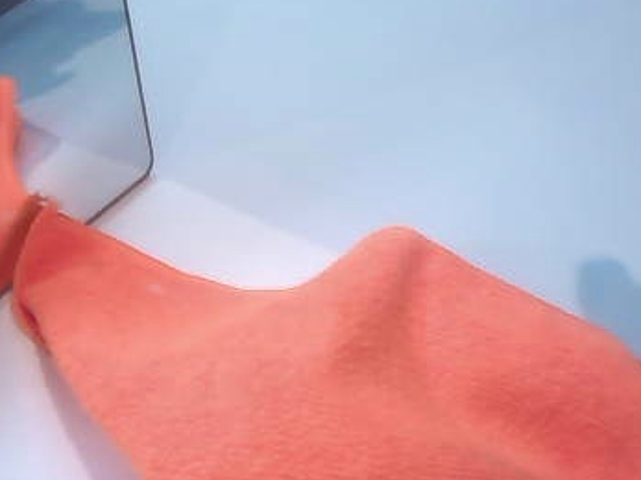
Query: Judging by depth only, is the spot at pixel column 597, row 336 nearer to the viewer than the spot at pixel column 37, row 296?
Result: nope
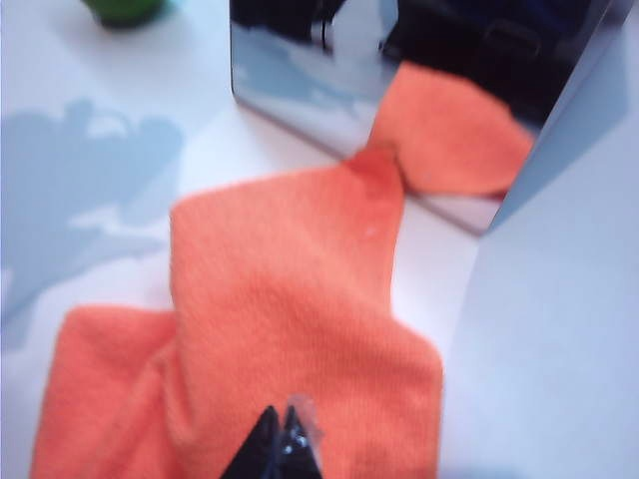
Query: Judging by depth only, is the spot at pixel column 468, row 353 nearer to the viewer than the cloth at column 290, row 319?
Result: nope
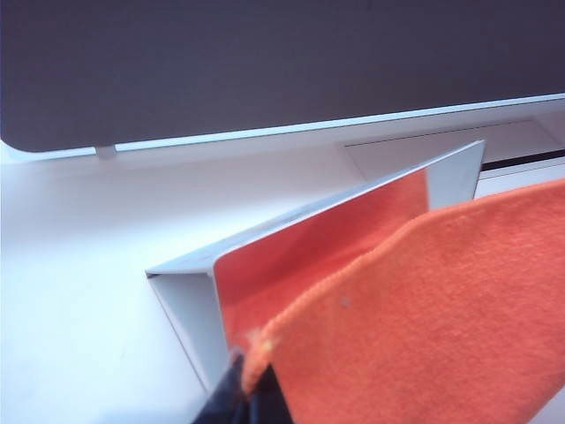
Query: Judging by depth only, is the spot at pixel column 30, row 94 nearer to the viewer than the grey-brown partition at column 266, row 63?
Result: yep
